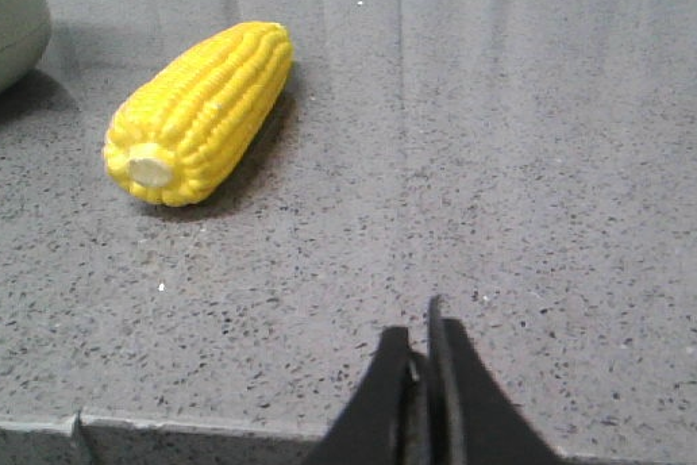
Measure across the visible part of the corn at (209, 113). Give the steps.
Actual size ≈ 5.2 cm
Edges: (163, 69), (247, 149)
Apparent size = √((247 - 163)² + (149 - 69)²) = 116 px
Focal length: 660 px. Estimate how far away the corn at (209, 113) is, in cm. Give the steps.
Distance = focal length · actual size / apparent size = 660 · 5.2 / 116 = 29.6 cm
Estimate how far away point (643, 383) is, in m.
0.199
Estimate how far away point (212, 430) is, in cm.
18.9
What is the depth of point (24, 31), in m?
0.371
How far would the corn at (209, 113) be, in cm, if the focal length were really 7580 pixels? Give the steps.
Distance = focal length · actual size / apparent size = 7580 · 5.2 / 116 = 339.8 cm
